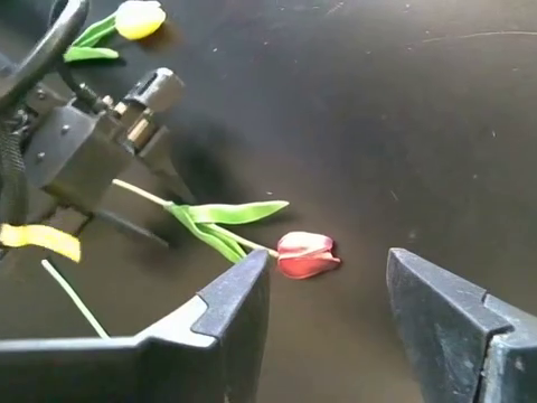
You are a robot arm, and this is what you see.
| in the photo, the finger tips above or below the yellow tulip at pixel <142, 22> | Below |
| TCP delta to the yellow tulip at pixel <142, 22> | Left by 0.175 m / up by 0.098 m / forward by 0.315 m |
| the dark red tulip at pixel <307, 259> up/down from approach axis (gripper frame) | Down by 0.078 m |
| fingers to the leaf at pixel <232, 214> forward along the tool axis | 0.182 m |
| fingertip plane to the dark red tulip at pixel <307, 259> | 0.142 m |
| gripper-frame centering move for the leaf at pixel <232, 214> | Left by 0.069 m / down by 0.059 m |
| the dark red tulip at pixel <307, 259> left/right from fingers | Left by 0.007 m |
